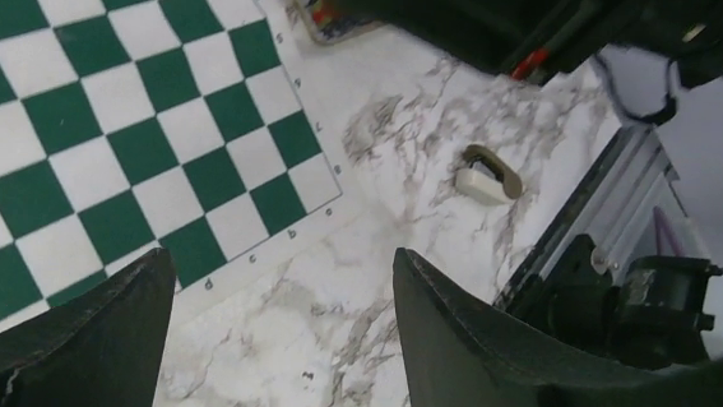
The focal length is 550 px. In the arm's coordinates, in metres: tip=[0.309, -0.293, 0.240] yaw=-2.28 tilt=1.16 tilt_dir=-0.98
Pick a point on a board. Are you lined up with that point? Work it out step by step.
Board: at (38, 107)
Going straight down, the gripper lands at: (101, 289)
Error right in the image ≈ -0.046 m
Error up in the image ≈ 0.107 m
Image right, in the arm's axes = (cos(yaw), sin(yaw)) = (cos(-2.28), sin(-2.28)) = (-0.651, -0.759)
Image up, in the arm's axes = (-sin(yaw), cos(yaw)) = (0.759, -0.651)
Move = error right * image right + error up * image up = -0.046 * (-0.651, -0.759) + 0.107 * (0.759, -0.651) = (0.111, -0.035) m
New position = tip + move = (0.309, -0.293) + (0.111, -0.035) = (0.420, -0.328) m
Length of the move = sqrt(0.111^2 + (-0.035)^2) = 0.116 m
Lined up (within 0.02 m)? 0.116 >= 0.02, so no
